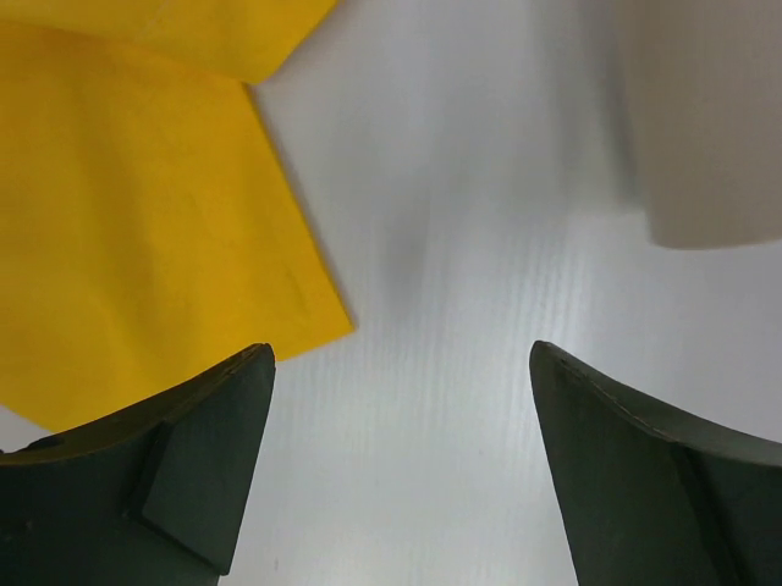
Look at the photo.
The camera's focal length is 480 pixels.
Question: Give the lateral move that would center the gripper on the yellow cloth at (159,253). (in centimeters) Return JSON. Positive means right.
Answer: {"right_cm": -10.8}

